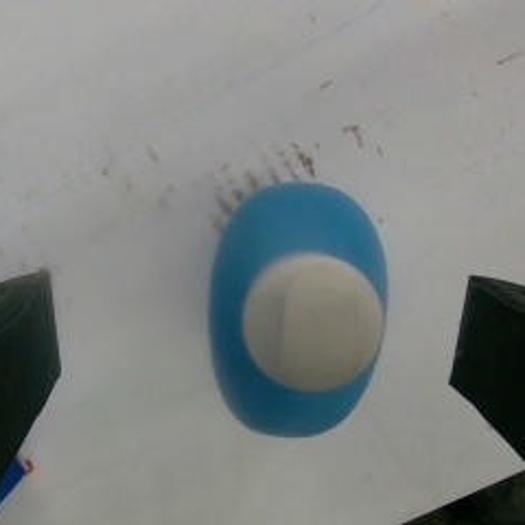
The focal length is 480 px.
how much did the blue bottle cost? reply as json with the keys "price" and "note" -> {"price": null, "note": "can't tell the price from the photo"}
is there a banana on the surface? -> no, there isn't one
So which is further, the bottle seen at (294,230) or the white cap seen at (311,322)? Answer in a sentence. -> That's the bottle.
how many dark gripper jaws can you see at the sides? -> there are two, one on each side.
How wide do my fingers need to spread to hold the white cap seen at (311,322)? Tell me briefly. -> 31 mm, roughly.
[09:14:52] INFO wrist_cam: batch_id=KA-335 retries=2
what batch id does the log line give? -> the batch id is KA-335.
